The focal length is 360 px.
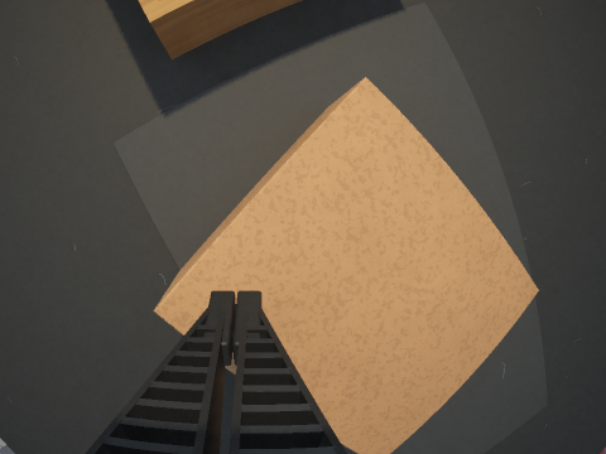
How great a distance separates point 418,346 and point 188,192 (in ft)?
0.474

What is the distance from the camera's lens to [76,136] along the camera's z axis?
17.9 centimetres

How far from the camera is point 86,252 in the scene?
189 millimetres

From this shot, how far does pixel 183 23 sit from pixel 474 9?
20.2cm

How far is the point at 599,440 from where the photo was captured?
32.0cm

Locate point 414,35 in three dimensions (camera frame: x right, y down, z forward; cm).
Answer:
(7.4, -12.2, 20.3)

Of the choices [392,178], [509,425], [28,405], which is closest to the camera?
[392,178]

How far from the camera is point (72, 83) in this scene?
0.569ft

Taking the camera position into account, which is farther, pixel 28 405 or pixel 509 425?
pixel 509 425

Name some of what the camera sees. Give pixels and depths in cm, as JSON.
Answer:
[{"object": "box", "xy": [365, 271], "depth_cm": 14.5}]

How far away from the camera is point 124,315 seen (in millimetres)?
198

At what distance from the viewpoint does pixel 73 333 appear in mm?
193

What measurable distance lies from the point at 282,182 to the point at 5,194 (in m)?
0.185

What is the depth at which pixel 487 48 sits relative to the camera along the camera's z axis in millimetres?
214

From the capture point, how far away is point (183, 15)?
0.140 m

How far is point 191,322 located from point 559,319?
305mm

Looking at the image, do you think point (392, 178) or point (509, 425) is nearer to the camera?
point (392, 178)

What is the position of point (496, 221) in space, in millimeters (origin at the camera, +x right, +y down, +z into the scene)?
(137, -4, 230)
